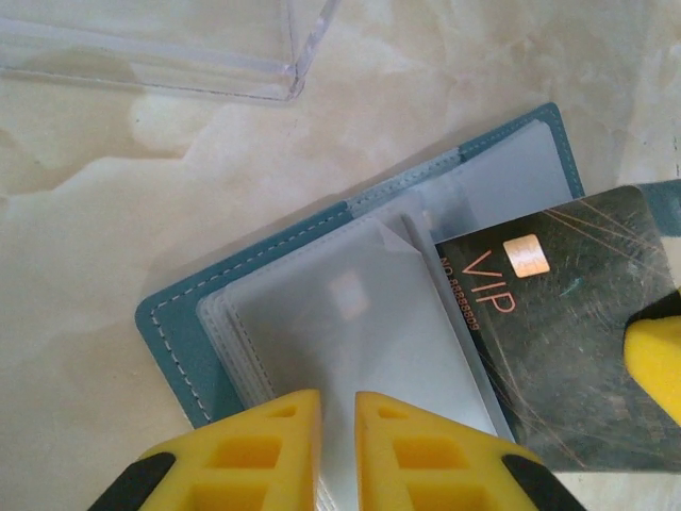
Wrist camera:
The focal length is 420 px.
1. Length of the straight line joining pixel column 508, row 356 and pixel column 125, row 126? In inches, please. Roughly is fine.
4 in
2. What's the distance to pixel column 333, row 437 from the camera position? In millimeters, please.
105 mm
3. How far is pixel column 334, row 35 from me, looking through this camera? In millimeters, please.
117 mm
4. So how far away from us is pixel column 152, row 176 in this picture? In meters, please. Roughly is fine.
0.09 m
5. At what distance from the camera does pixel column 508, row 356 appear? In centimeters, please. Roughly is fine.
12 cm
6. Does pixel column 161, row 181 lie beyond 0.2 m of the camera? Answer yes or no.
no
